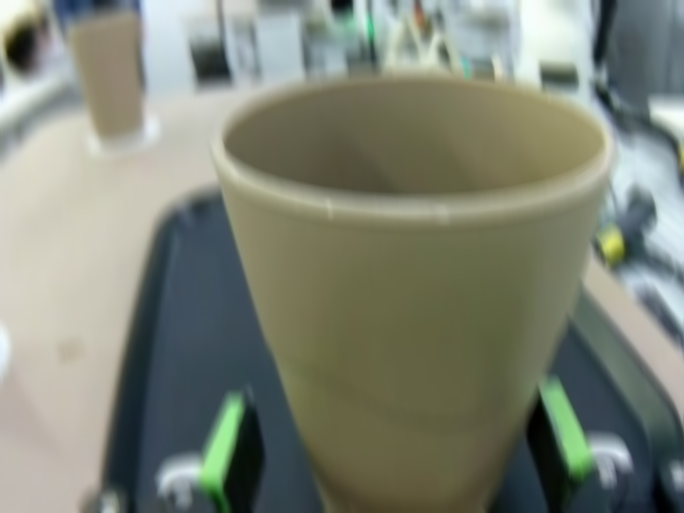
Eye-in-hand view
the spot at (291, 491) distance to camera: 19.3 centimeters
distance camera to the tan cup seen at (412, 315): 7.5 centimeters
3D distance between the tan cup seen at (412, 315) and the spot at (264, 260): 2.6 centimeters
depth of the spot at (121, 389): 22.3 centimeters
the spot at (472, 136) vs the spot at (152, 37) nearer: the spot at (472, 136)
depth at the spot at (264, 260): 8.1 centimeters
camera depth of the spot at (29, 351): 26.6 centimeters
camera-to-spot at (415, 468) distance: 11.4 centimeters
